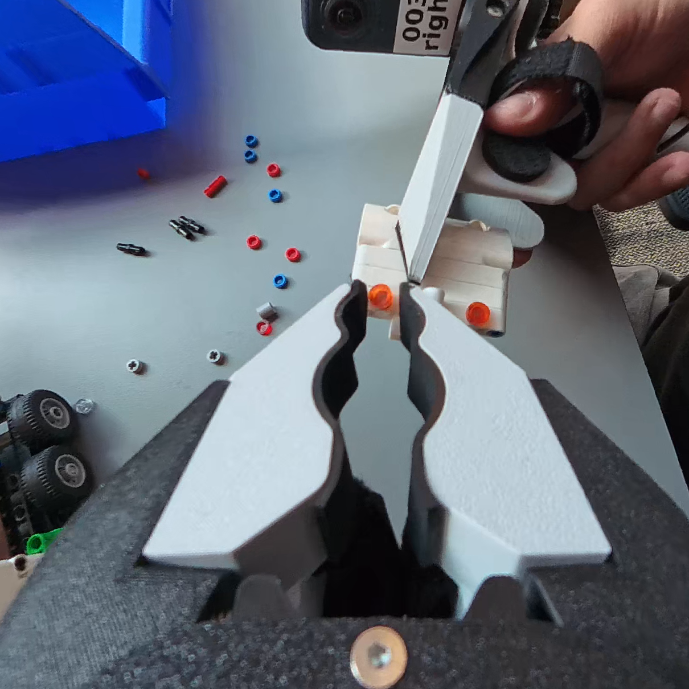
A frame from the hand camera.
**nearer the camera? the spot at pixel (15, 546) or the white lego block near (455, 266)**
The white lego block near (455, 266).

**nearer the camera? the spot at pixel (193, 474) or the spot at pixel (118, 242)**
The spot at pixel (193, 474).

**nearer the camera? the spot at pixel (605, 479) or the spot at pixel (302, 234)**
The spot at pixel (605, 479).

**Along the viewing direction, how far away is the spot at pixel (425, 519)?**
7 cm.

